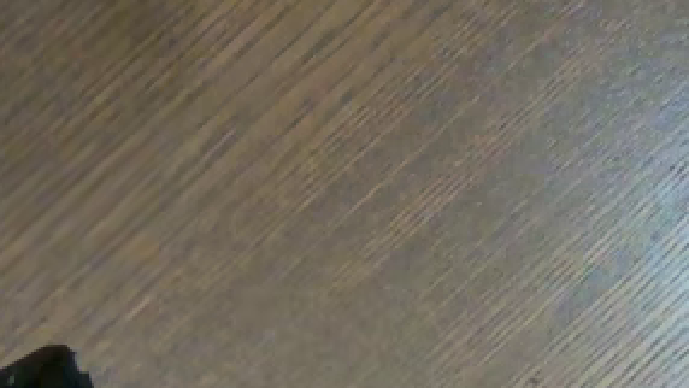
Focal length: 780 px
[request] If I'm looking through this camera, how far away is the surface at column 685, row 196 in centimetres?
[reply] About 20.0 centimeters
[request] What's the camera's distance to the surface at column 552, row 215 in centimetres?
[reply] About 20.2 centimeters
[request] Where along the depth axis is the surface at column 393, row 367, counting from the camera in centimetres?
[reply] About 21.2 centimeters
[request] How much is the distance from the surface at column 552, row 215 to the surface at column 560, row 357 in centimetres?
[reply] About 4.0 centimeters
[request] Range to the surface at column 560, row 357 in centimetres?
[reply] About 21.1 centimeters
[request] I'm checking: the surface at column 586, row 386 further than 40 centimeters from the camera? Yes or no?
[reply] No
